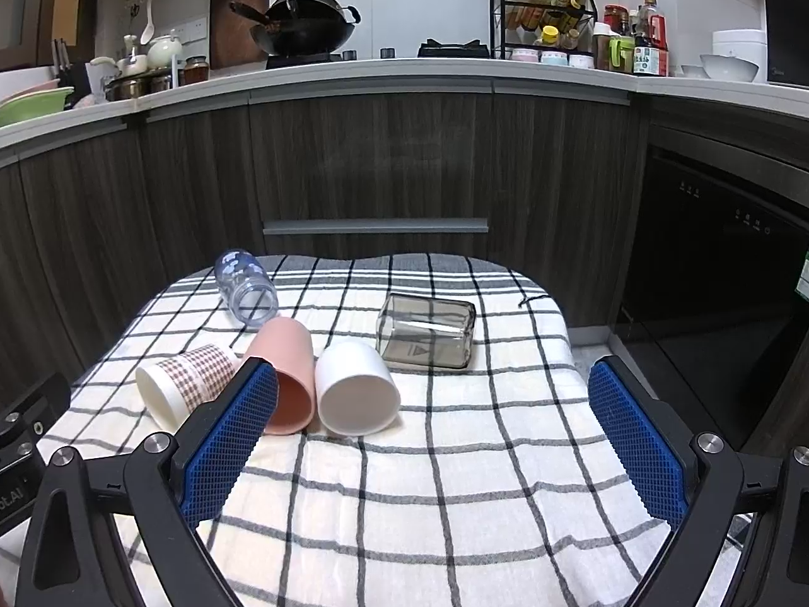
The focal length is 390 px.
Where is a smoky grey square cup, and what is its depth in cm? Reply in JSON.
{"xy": [427, 332], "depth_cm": 37.0}
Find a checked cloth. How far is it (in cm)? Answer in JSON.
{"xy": [459, 480], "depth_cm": 25.2}
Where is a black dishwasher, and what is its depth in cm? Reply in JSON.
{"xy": [730, 272], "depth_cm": 54.5}
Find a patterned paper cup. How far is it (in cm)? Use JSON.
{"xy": [185, 385], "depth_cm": 26.0}
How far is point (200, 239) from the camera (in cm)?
94.7
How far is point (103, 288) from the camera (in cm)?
70.5
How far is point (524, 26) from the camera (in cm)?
117.6
